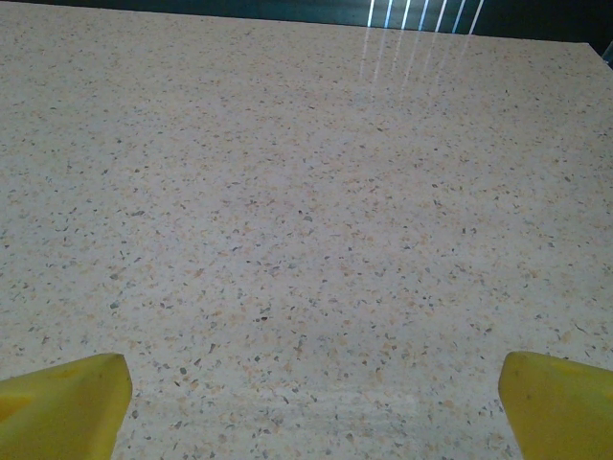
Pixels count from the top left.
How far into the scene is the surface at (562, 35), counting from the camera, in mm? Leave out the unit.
406
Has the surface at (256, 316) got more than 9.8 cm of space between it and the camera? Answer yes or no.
Yes.
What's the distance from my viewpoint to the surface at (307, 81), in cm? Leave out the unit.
32.6
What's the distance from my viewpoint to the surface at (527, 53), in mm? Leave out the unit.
384
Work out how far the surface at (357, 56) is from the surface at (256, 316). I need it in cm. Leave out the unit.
28.4
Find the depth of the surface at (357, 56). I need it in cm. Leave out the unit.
36.0
